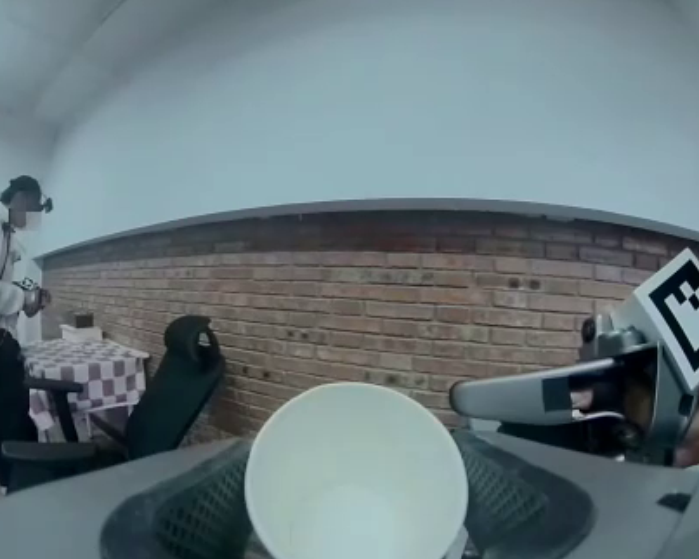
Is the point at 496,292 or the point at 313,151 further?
the point at 313,151

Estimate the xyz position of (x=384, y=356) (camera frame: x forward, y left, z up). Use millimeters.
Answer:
(862, -119, -263)

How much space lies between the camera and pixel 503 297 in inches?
30.45

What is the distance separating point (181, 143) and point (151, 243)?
574 mm

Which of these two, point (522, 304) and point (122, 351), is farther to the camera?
point (122, 351)

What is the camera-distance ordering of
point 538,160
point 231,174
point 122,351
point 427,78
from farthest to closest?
1. point 122,351
2. point 231,174
3. point 427,78
4. point 538,160

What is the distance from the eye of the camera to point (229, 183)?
0.969 meters

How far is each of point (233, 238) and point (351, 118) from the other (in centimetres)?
68.1

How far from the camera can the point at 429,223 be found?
0.868m

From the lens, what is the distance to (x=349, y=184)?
0.822 meters

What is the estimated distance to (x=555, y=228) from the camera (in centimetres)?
74.3

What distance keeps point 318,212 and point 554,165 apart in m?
0.811

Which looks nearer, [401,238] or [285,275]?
[401,238]

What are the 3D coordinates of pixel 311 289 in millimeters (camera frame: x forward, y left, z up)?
(965, 142, -34)

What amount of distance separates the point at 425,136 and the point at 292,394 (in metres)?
1.027

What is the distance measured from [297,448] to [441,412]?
0.870 m

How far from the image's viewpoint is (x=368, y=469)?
0.077m

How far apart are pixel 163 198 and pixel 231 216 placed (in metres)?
0.440

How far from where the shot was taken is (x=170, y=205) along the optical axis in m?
1.069

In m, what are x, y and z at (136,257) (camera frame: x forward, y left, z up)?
(1.323, 1.266, 0.157)

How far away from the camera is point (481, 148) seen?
71.5 centimetres

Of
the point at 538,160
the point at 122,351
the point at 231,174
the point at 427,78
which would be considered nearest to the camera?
the point at 538,160

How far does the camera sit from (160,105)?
3.992 feet
